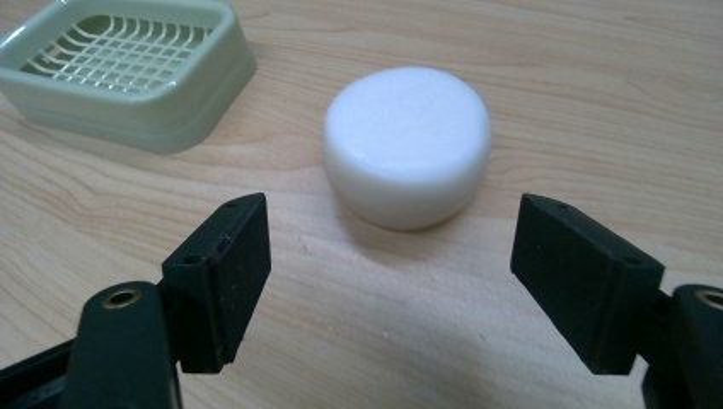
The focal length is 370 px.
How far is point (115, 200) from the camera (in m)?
0.17
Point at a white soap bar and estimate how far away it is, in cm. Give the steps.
Location: (408, 120)
Edge pixels: (324, 148), (488, 148)
Apparent span = 488 - 324 = 164 px
Real span ≈ 6.0 cm
Depth = focal length * real span / apparent span = 370 * 6.0 / 164 = 13.5 cm
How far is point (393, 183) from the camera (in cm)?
12.9
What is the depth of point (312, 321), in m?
0.14
